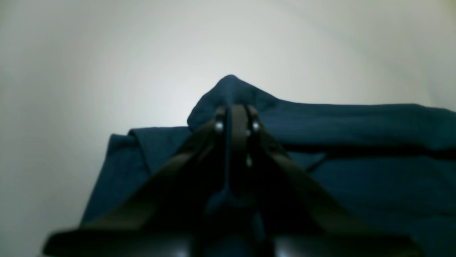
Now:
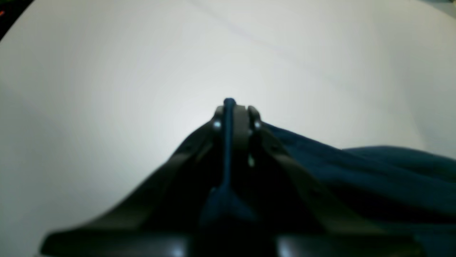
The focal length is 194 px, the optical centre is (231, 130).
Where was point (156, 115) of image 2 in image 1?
[128, 67]
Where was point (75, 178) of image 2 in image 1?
[20, 136]
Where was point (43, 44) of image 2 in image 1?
out of view
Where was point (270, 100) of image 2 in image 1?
[268, 58]
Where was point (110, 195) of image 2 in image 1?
[64, 158]
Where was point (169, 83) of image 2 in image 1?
[147, 31]
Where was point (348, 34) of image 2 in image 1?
out of view
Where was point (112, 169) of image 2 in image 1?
[68, 127]
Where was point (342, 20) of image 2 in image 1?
out of view
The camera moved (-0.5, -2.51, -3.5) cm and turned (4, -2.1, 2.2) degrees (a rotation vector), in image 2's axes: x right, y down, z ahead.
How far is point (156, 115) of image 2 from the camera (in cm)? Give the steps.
Same point in image 1: (128, 67)
Lens distortion: small
Without the rotation = (128, 67) rotated by (-4, 2.1, -2.2) degrees = (137, 86)
Disparity in y = 86 − 115 = -29 px
Pixels from centre = 86 − 130 = -44 px
Depth = (focal length × move down − pixels from centre × move ahead) / disparity = (194 × (-2.51) − (-44) × (-3.5)) / (-29) = (-486.94 − 154) / (-29) = -640.94 / (-29) = 22.1 cm
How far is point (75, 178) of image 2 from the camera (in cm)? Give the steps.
Same point in image 1: (20, 136)
Lens distortion: too large to triangulate
Depth ≈ 18.5 cm
